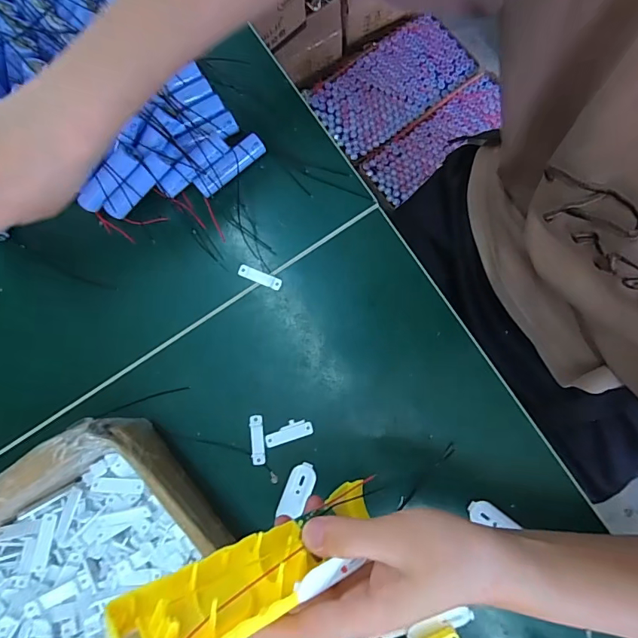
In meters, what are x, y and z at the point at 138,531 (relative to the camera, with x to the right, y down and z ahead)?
(-0.124, 0.146, 0.310)

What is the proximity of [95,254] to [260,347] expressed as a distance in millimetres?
161

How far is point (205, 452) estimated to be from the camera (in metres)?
0.350

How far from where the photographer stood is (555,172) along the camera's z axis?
0.284m

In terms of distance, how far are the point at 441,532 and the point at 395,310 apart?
17.1cm

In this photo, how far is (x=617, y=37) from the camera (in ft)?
0.618

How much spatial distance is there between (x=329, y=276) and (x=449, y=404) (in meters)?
0.142

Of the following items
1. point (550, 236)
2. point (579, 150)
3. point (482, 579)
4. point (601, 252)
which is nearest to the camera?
point (482, 579)

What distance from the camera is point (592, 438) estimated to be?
430mm

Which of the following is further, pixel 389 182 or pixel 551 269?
pixel 389 182

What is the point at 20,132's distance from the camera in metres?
0.246

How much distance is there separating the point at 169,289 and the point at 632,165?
1.086 ft

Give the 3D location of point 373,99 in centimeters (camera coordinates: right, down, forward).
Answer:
(14.0, -56.0, 105.4)

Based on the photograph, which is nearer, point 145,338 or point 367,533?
point 367,533

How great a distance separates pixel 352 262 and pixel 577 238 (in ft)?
0.552

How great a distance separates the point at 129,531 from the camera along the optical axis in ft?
1.021

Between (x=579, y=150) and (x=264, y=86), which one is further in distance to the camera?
(x=264, y=86)

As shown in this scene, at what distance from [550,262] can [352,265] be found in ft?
0.538

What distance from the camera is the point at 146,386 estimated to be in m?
0.355

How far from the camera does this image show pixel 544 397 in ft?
1.387

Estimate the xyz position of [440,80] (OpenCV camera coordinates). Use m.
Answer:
(0.307, -0.602, 1.036)

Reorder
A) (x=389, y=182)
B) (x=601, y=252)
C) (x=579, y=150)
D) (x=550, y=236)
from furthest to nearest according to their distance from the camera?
(x=389, y=182), (x=550, y=236), (x=601, y=252), (x=579, y=150)

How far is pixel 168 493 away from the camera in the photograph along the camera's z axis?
0.936ft
